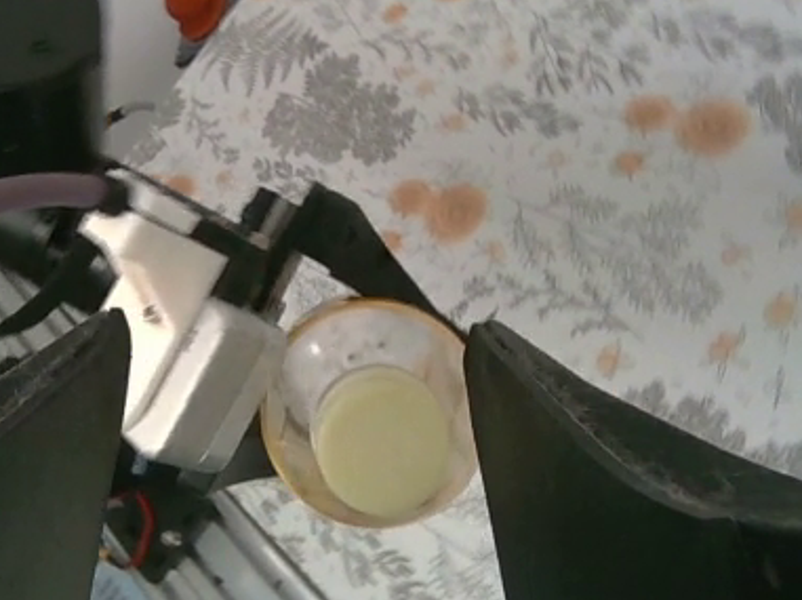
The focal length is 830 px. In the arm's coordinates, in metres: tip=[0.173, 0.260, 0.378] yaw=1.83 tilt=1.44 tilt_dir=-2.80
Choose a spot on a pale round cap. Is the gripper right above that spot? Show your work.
Pale round cap: at (369, 445)
Spot straight below the gripper: (396, 399)
Error right in the image: about -0.008 m
Error up in the image: about -0.008 m
Image right, in the arm's axes = (cos(yaw), sin(yaw)) = (cos(1.83), sin(1.83)) = (-0.256, 0.967)
Image up, in the arm's axes = (-sin(yaw), cos(yaw)) = (-0.967, -0.256)
Move = error right * image right + error up * image up = -0.008 * (-0.256, 0.967) + (-0.008) * (-0.967, -0.256) = (0.010, -0.006) m
Goal = tip + move = (0.173, 0.260) + (0.010, -0.006) = (0.183, 0.254) m
Distance to move = sqrt(0.010^2 + (-0.006)^2) = 0.012 m
Lined up (within 0.02 m)? 0.012 < 0.02, so yes
